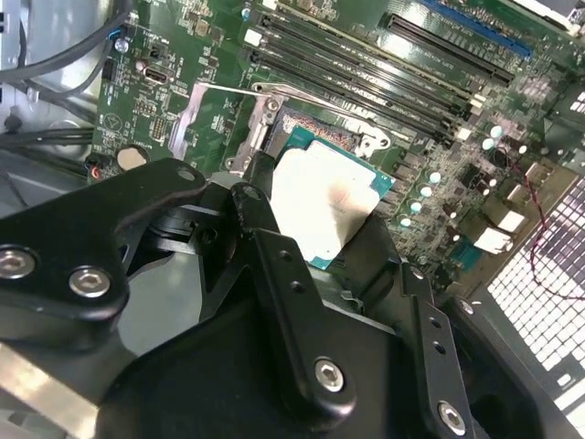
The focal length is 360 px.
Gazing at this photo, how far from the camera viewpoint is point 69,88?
0.251 meters

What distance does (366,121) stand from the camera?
0.816 ft

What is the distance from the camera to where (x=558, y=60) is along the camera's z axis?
0.227 meters

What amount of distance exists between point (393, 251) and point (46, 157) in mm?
273

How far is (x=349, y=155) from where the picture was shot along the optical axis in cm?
13.7

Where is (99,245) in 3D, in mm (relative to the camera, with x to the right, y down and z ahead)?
(-37, 5, 68)

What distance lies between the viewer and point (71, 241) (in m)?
0.066

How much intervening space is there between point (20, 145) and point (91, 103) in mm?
66

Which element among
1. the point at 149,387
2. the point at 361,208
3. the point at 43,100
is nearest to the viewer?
the point at 149,387

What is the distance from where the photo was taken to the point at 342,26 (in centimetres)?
22.1

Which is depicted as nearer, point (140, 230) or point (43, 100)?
point (140, 230)

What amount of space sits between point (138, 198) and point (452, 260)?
28.6 centimetres

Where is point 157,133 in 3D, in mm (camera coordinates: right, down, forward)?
(-94, -59, 253)

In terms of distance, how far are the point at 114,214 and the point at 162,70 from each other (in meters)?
0.179

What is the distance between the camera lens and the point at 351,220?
0.484 ft

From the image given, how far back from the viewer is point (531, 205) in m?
0.259

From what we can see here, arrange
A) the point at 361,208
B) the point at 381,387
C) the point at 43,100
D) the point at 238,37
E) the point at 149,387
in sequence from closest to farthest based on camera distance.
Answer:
the point at 149,387 < the point at 381,387 < the point at 361,208 < the point at 238,37 < the point at 43,100

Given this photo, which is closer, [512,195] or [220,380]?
[220,380]

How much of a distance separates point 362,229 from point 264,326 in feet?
0.277

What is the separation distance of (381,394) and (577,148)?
24.8cm

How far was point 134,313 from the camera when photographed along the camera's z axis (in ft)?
0.670

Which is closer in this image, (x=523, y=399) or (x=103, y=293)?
(x=103, y=293)

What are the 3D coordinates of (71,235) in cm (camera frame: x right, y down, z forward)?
(-4.1, 0.3, 6.7)
